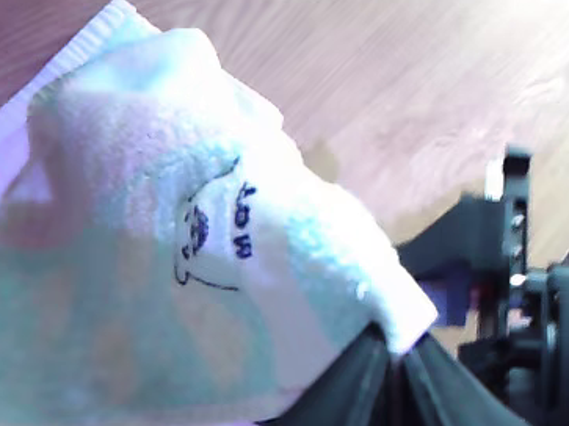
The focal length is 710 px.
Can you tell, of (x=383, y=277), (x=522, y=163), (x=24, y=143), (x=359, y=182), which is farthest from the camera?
(x=359, y=182)

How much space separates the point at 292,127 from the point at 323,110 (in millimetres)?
26

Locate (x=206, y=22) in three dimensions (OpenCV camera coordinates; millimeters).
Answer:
(-47, -114, 431)

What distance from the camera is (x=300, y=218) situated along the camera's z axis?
5.70 inches

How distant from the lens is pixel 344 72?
1.500ft

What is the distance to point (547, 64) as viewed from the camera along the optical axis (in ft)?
1.734

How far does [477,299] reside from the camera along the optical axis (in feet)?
0.788

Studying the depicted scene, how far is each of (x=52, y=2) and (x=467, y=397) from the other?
36.6cm

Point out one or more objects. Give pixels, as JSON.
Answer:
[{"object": "tea towel", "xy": [138, 273]}]

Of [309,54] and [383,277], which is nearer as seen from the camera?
[383,277]

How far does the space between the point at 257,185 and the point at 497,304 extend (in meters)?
0.112

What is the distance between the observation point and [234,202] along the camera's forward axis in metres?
0.159

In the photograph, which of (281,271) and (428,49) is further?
(428,49)

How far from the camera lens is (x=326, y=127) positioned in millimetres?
443

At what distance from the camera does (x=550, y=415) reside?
0.644ft

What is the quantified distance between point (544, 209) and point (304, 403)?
1.421 feet

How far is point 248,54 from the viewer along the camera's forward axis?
1.431ft

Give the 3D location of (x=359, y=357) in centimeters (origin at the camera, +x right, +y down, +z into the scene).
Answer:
(1.2, 2.3, 11.3)
